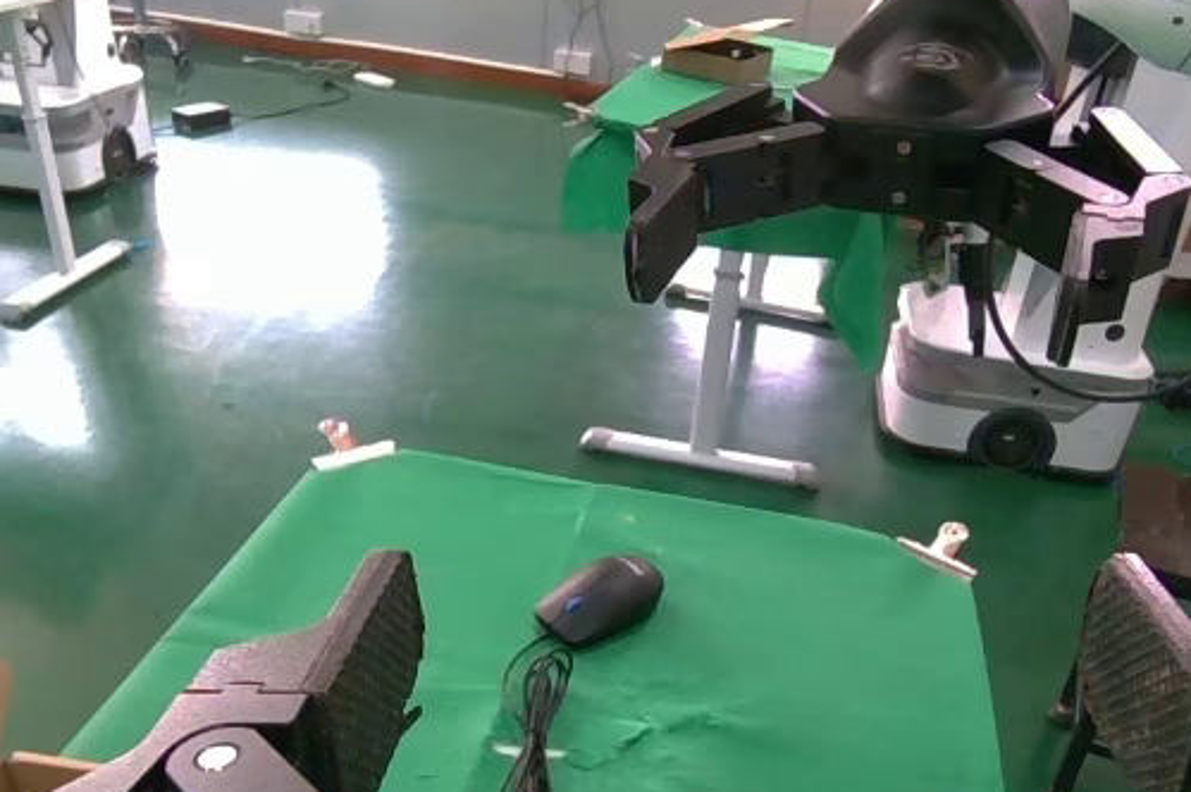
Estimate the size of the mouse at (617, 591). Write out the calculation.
Actual size: about 10.0 cm
Opposite edges: (546, 634), (657, 568)
Size in pixels = sqrt((657 - 546)^2 + (634 - 568)^2) = 129 px
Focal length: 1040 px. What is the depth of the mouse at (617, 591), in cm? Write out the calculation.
Distance = focal length * actual size / size in pixels = 1040 * 10.0 / 129 = 80.6 cm
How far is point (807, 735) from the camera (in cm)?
71.6
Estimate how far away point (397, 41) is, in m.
4.327
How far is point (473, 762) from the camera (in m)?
0.673
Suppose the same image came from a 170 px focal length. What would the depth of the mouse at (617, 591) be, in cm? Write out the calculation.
Distance = focal length * actual size / size in pixels = 170 * 10.0 / 129 = 13.2 cm
